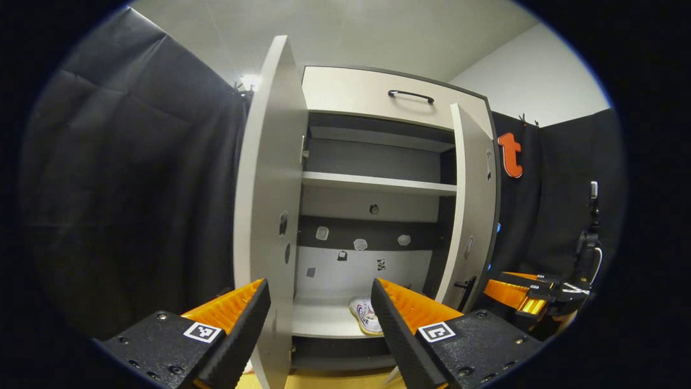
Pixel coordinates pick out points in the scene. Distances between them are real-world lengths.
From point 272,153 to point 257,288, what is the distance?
0.459ft

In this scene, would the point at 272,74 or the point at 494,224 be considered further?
the point at 494,224

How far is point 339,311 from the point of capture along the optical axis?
0.543 meters

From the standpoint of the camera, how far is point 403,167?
707 mm

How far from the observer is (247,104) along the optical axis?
896 mm

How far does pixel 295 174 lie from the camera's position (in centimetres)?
33.3

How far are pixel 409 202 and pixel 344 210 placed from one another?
22.9 cm

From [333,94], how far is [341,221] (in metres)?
0.445

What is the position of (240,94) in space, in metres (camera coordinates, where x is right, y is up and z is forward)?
(-0.519, 0.585, 0.832)

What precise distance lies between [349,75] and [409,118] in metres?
0.188

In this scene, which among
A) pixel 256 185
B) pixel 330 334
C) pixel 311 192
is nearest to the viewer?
pixel 256 185

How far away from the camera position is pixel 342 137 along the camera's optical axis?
628mm

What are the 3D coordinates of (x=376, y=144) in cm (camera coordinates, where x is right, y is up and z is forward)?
(11.0, 19.7, 68.7)

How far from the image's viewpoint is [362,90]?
422 mm

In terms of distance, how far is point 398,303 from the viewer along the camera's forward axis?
10.7 cm

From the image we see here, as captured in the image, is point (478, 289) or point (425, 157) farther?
point (425, 157)

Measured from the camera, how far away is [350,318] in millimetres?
501

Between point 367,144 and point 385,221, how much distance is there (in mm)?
307

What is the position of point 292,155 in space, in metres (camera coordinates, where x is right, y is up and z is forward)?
(-0.079, 0.068, 0.297)

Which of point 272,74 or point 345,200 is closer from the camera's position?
point 272,74

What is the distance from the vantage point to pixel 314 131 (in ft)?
1.911

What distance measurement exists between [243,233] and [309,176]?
0.926 feet

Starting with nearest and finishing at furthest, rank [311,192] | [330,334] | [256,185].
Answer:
[256,185]
[330,334]
[311,192]
